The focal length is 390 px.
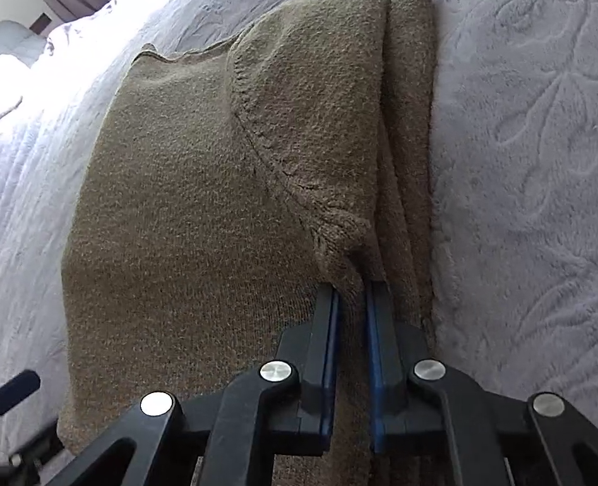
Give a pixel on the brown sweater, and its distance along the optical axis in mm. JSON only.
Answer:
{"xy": [211, 172], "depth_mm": 145}

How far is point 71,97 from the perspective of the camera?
2.690 feet

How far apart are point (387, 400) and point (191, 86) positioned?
0.182 meters

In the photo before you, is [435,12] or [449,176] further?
[435,12]

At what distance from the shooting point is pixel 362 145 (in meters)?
0.120

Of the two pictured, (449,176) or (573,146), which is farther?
(449,176)

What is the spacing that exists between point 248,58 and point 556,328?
6.31 inches

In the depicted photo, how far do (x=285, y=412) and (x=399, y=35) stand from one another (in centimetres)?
15.8

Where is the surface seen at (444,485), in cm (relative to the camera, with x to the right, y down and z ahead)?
(2.3, 4.3, 5.4)

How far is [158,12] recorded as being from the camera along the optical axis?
2.019 feet

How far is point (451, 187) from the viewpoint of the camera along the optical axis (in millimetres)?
120

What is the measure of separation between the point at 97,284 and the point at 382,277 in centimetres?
12.1

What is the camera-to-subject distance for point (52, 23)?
177.2cm

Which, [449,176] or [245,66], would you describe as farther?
[245,66]

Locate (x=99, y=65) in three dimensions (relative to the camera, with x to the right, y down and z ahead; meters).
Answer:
(-0.475, -0.384, 0.741)

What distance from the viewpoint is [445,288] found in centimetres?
11.3

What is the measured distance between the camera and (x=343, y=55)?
135 mm

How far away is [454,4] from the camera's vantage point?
0.146 metres
